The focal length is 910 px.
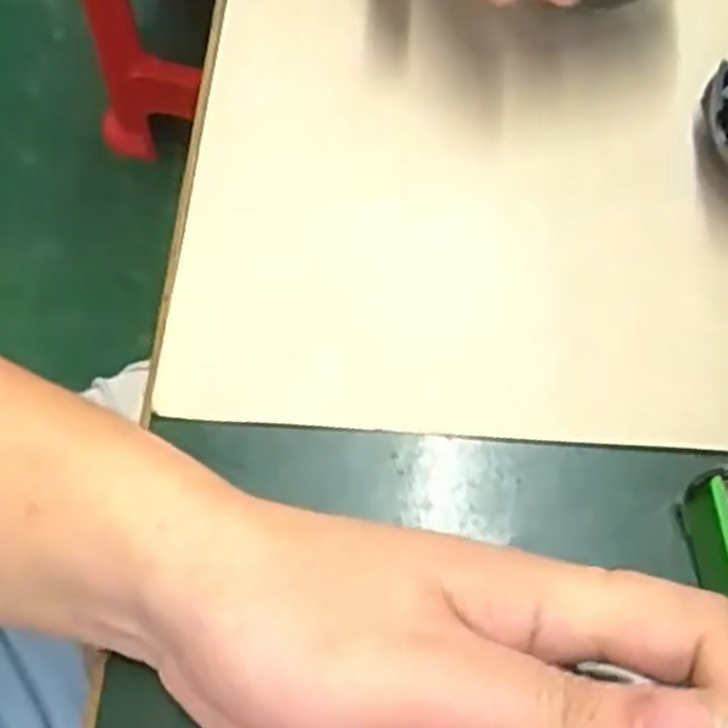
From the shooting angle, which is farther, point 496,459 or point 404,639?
point 496,459

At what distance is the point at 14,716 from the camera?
15.34 inches

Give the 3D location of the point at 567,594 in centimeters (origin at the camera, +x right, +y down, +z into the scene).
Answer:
(4.7, 5.3, 20.8)

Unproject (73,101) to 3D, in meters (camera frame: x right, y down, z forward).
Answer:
(-0.375, -0.341, 1.232)

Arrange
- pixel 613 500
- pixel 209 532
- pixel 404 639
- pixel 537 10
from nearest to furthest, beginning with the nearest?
pixel 404 639 < pixel 209 532 < pixel 613 500 < pixel 537 10

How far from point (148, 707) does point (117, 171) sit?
0.98 metres

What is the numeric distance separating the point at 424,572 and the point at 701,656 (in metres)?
0.06

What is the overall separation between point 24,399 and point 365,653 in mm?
121

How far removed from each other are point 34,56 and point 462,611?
1284 millimetres

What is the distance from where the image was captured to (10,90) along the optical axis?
1.29 metres

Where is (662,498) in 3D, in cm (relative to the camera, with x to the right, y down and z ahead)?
(9.4, 4.2, 28.0)

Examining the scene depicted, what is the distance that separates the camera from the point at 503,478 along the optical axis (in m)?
0.29

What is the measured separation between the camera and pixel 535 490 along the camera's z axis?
28.6 cm

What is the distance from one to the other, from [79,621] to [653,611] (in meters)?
0.15

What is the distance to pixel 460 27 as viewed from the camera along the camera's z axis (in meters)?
0.35

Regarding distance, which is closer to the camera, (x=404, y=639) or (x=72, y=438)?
(x=404, y=639)

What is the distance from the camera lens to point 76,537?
232mm

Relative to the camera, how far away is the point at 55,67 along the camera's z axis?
127.9cm

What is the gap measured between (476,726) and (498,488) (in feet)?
0.35

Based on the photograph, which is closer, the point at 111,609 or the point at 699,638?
the point at 699,638

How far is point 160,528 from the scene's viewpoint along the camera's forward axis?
22.5 cm

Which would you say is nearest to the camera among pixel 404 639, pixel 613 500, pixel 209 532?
pixel 404 639

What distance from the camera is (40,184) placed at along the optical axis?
1.20 meters
